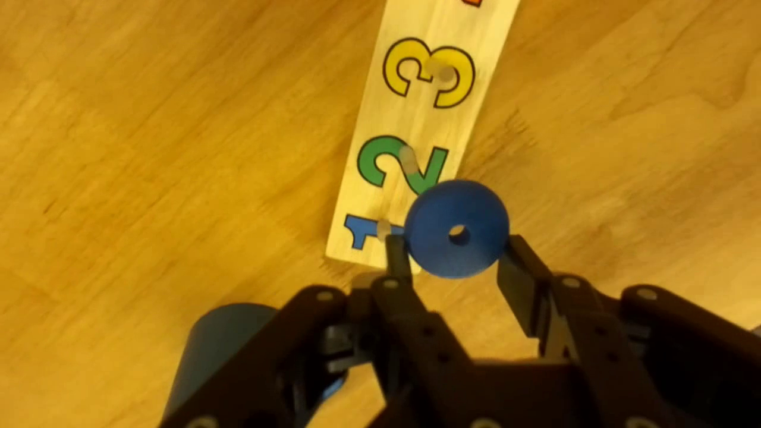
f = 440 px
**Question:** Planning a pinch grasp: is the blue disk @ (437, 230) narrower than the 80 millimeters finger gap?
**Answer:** yes

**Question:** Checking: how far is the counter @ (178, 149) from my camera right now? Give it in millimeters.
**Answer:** approximately 216 millimeters

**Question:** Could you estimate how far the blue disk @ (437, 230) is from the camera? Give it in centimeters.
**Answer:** approximately 16.4 centimeters

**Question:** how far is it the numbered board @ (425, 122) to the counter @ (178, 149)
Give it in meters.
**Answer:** approximately 0.123 meters

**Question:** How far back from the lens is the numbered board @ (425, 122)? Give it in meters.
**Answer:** approximately 0.214 meters

